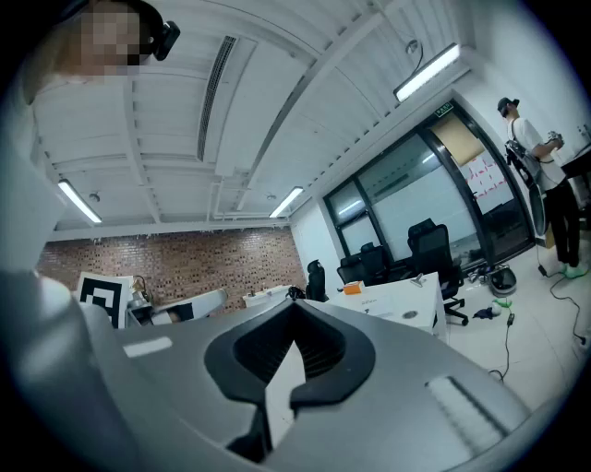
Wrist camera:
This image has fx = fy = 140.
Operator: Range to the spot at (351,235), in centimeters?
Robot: 299.8 cm
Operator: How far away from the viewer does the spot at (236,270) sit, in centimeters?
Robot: 290.1 cm
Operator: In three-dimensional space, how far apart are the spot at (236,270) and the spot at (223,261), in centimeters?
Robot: 35.2 cm
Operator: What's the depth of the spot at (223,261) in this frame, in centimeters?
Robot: 281.9 cm
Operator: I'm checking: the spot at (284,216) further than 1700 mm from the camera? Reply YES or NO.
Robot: YES
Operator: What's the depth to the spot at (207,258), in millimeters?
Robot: 2647 mm
